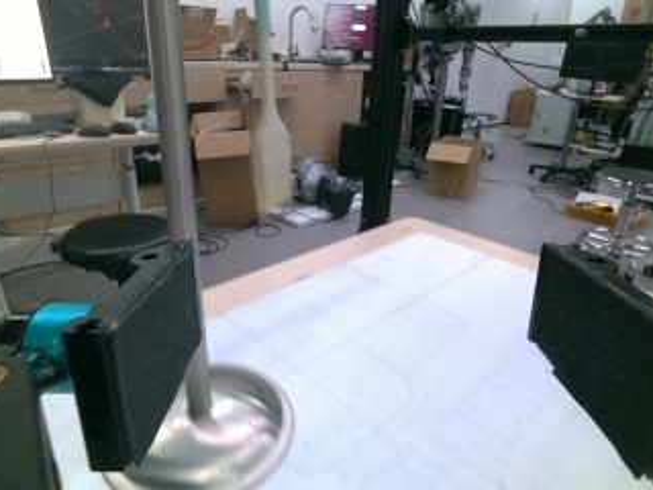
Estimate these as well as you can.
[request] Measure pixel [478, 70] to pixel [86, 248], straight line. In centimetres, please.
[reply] about 443.3 cm
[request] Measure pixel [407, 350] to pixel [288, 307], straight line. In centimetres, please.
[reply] about 15.0 cm
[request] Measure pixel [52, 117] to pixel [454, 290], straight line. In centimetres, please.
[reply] about 166.3 cm
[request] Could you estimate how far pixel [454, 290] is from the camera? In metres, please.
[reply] about 0.578 m
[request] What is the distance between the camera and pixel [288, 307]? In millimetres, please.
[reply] about 528 mm
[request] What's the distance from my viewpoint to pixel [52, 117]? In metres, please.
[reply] about 1.620 m
